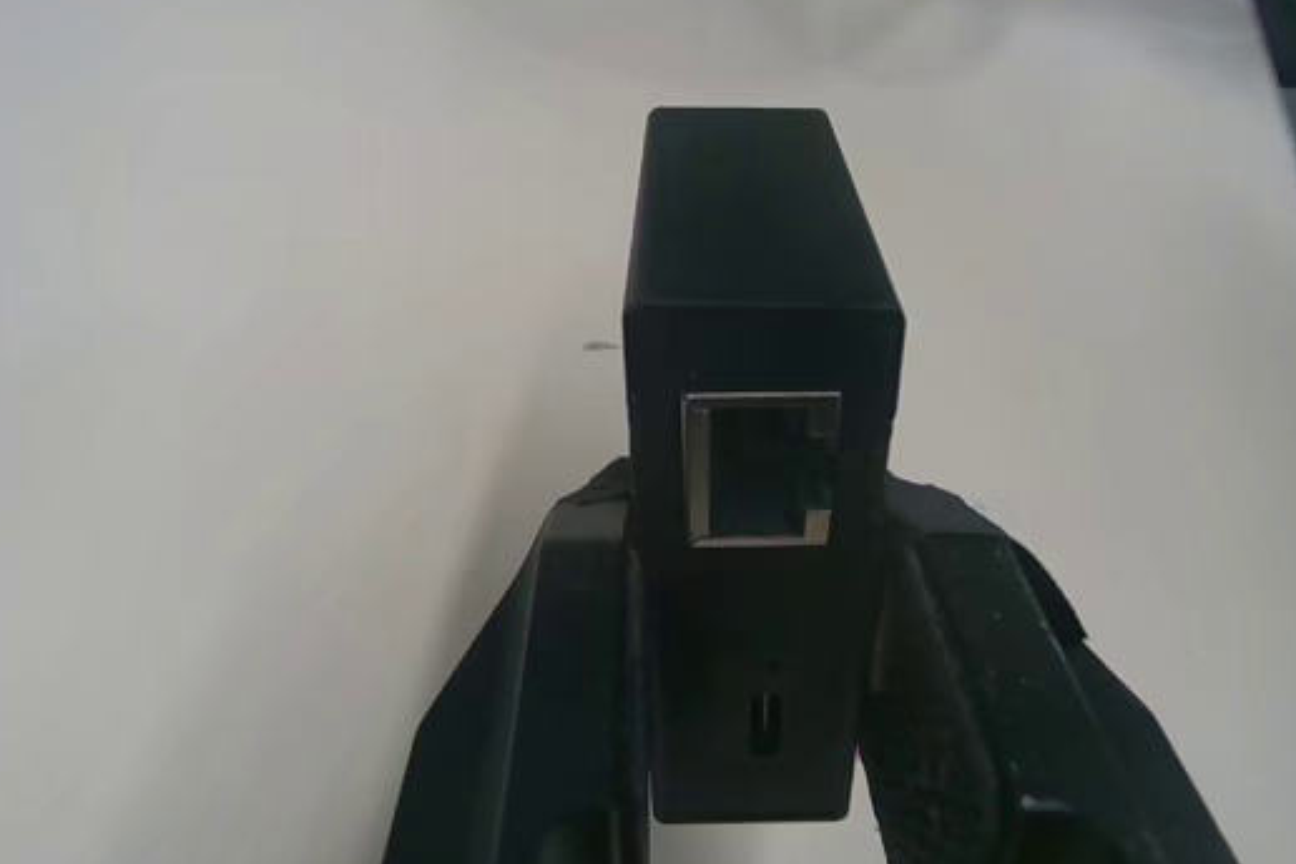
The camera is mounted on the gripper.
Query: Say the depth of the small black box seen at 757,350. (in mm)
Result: 71 mm.
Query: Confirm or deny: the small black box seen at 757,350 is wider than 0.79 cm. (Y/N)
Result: Y.
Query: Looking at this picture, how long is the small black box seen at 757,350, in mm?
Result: 71 mm.
